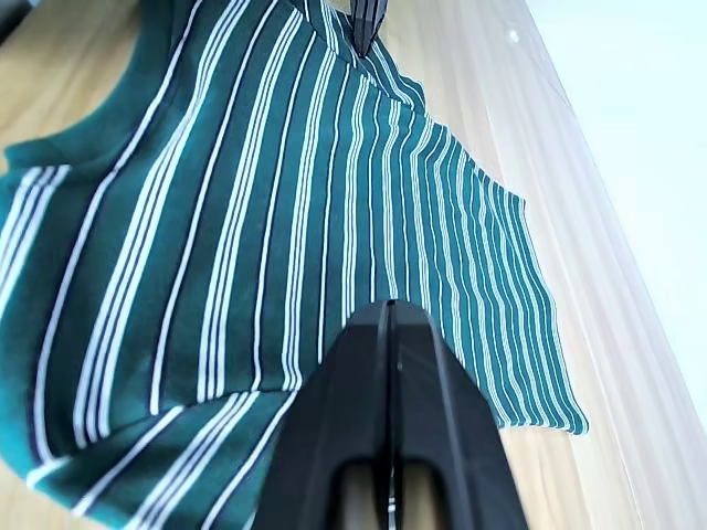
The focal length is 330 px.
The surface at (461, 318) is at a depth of 274 millimetres.
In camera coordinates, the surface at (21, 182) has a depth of 127 millimetres.
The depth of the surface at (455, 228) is 315 millimetres.
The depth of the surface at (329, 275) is 199 millimetres.
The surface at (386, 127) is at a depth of 292 millimetres.
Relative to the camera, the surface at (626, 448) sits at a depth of 379 millimetres.
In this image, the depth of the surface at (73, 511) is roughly 115 millimetres.
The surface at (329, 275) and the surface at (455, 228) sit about 164 millimetres from each other.
